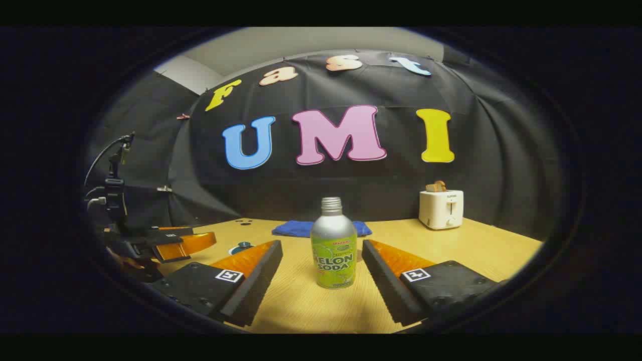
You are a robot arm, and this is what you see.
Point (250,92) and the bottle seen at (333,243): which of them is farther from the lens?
Point (250,92)
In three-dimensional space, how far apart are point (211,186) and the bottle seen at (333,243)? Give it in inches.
33.8 inches
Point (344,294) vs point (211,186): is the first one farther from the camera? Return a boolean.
False
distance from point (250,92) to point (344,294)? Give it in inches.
37.7 inches
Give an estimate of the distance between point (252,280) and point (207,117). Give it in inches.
41.0 inches
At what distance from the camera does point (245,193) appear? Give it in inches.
28.7 inches
